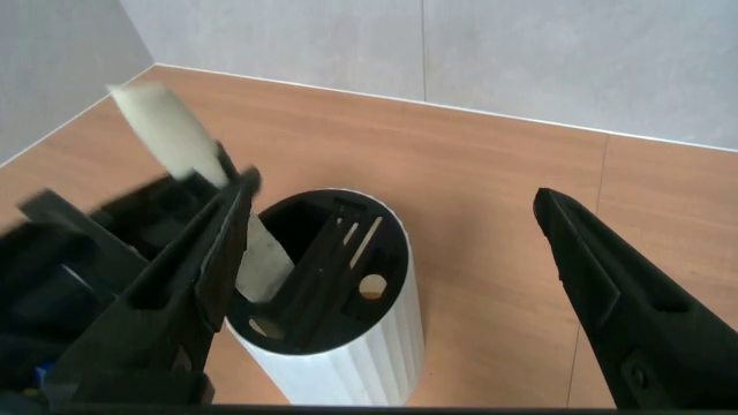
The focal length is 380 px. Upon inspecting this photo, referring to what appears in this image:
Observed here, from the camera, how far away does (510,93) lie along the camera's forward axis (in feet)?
2.06

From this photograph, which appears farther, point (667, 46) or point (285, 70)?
point (285, 70)

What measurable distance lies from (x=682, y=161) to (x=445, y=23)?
0.41 metres

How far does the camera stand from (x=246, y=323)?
26.8 centimetres

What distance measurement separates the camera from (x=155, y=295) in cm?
8.4

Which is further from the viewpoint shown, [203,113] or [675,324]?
[203,113]

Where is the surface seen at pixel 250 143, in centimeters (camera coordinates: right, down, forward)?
(-24.3, -13.6, 78.3)

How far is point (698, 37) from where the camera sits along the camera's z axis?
18.01 inches

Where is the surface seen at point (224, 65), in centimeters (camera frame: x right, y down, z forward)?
(-35.8, -35.9, 93.3)

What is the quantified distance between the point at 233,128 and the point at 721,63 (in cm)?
82.3

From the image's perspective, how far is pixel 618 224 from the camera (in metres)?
0.51

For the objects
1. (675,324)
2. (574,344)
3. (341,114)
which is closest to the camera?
(675,324)

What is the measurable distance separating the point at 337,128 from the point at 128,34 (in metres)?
0.62

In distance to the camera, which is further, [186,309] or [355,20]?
[355,20]

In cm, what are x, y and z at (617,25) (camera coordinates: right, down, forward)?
(32.7, -24.0, 48.7)

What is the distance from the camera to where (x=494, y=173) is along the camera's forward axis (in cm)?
61.3

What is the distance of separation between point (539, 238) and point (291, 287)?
1.230 ft

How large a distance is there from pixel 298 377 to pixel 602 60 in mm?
564

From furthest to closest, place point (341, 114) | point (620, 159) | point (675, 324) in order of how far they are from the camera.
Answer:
point (341, 114)
point (620, 159)
point (675, 324)

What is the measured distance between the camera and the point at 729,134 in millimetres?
518

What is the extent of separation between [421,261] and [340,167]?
9.92 inches

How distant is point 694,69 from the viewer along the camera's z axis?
1.581 feet

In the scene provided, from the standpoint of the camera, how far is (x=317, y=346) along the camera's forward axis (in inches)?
9.90
